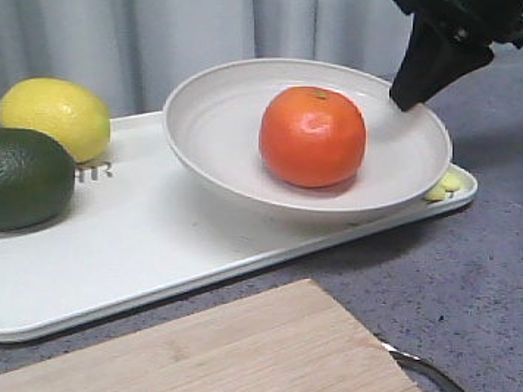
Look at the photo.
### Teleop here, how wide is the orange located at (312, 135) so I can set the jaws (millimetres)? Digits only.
72

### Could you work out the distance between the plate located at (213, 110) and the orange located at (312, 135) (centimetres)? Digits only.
9.9

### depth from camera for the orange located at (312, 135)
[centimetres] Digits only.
47.5

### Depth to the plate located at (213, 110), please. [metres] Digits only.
0.530

